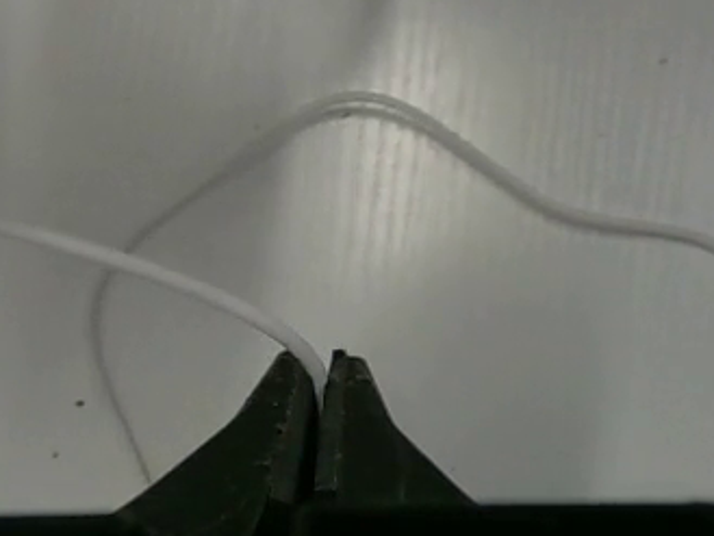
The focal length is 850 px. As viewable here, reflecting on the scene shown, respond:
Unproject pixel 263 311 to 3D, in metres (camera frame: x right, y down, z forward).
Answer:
(-0.027, 0.013, 0.246)

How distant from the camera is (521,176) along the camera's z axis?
23.9cm

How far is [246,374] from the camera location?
0.809 feet

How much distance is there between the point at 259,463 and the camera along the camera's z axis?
0.095 metres

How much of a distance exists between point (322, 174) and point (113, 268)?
0.220 ft

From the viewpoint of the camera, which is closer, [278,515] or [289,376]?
[278,515]

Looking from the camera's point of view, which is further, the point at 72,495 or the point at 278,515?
the point at 72,495

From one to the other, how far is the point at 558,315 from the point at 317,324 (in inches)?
2.68

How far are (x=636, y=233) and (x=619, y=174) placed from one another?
17 millimetres

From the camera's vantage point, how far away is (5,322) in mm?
253

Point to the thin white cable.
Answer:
[574, 215]

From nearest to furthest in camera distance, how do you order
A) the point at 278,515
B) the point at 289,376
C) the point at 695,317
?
the point at 278,515 < the point at 289,376 < the point at 695,317

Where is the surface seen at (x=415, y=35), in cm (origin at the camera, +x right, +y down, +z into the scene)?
(1.7, -6.6, 24.2)

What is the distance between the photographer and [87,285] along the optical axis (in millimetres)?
251

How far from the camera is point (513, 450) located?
0.239 meters

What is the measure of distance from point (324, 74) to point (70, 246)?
0.295 ft

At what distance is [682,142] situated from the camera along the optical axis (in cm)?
23.5

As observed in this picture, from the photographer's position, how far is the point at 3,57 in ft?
0.830
